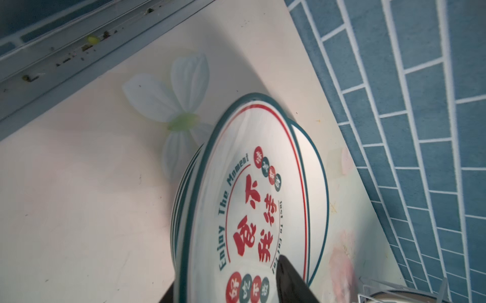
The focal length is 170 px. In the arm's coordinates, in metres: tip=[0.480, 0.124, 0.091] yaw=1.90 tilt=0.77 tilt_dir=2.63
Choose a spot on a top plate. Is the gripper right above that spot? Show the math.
Top plate: at (249, 205)
Spot straight below the gripper: (184, 225)
Error right in the image ≈ 0.057 m
Error up in the image ≈ 0.014 m
Image right, in the arm's axes = (cos(yaw), sin(yaw)) = (cos(1.90), sin(1.90)) = (-0.323, 0.946)
Image up, in the arm's axes = (-sin(yaw), cos(yaw)) = (-0.946, -0.323)
Move = error right × image right + error up × image up = 0.057 × (-0.323, 0.946) + 0.014 × (-0.946, -0.323) = (-0.032, 0.049) m
New position = tip + move = (0.480, 0.124) + (-0.032, 0.049) = (0.448, 0.173) m
Distance to move = √((-0.032)² + 0.049²) = 0.059 m
Lined up (within 0.02 m)? 0.059 ≥ 0.02, so no
